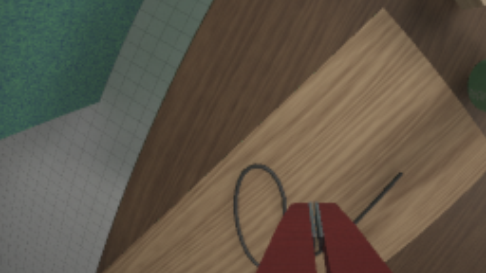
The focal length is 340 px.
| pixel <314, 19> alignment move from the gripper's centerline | Right 13 millimetres and up 83 millimetres. |
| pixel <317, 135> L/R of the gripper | Right. |
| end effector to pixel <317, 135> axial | 177 millimetres. |
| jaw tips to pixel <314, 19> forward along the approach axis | 180 millimetres. |
